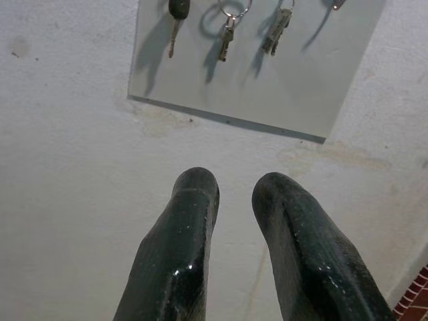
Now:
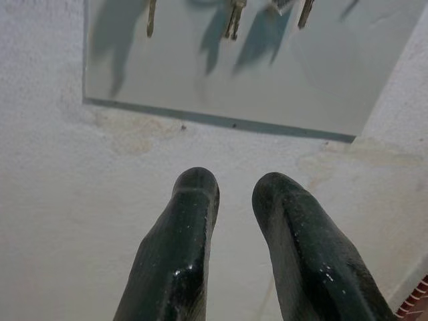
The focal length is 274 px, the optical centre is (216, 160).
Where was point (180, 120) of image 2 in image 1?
[189, 114]
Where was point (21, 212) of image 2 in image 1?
[79, 171]
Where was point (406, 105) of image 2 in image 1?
[367, 117]
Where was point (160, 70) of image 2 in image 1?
[177, 79]
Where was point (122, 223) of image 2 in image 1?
[144, 189]
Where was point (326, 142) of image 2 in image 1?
[301, 141]
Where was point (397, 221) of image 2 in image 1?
[375, 221]
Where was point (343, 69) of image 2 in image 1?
[308, 85]
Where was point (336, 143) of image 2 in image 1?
[309, 143]
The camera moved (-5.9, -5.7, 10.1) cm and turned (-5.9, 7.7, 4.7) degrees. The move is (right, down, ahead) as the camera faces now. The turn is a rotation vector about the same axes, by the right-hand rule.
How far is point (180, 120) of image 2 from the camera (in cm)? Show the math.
In image 1: (189, 114)
Lens distortion: small
Corrected for the turn = (189, 114) rotated by (5.9, -7.7, -4.7) degrees = (145, 87)
Shift in x = 145 - 180 = -35 px
Pixels from centre = 145 - 216 = -71 px
Depth = (focal length · move right - pixels from centre · move ahead) / shift = (274 · (-5.9) - (-71) · 10.1) / (-35) = (-1616.6 - (-717.1)) / (-35) = -899.5 / (-35) = 25.7 cm
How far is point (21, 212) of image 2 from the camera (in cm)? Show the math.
In image 1: (79, 171)
Lens distortion: small
Corrected for the turn = (79, 171) rotated by (5.9, -7.7, -4.7) degrees = (30, 156)
Shift in y = 156 - 212 = -56 px
Pixels from centre = 156 - 160 = -4 px
Depth = (focal length · move down - pixels from centre · move ahead) / shift = (274 · (-5.7) - (-4) · 10.1) / (-56) = (-1561.8 - (-40.4)) / (-56) = -1521.4 / (-56) = 27.2 cm
